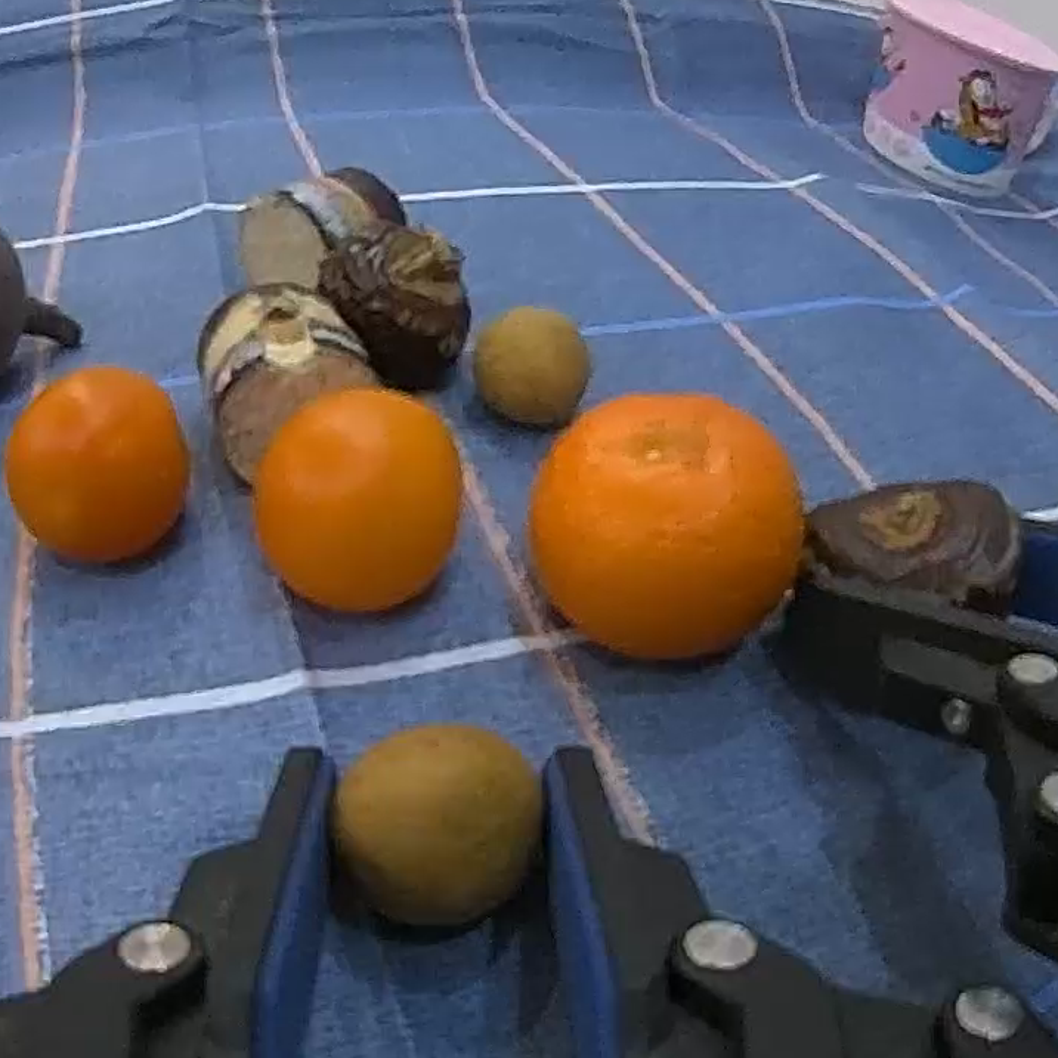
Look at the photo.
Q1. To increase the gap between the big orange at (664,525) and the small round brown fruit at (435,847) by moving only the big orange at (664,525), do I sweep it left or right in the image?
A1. Right

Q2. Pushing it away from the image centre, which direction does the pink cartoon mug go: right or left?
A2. Right

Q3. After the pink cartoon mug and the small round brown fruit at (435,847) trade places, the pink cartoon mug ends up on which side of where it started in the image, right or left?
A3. Left

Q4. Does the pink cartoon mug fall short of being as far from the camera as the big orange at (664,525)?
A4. No

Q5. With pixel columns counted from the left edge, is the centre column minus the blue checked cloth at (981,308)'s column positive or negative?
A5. Negative

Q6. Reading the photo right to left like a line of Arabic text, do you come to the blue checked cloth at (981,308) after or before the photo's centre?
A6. Before

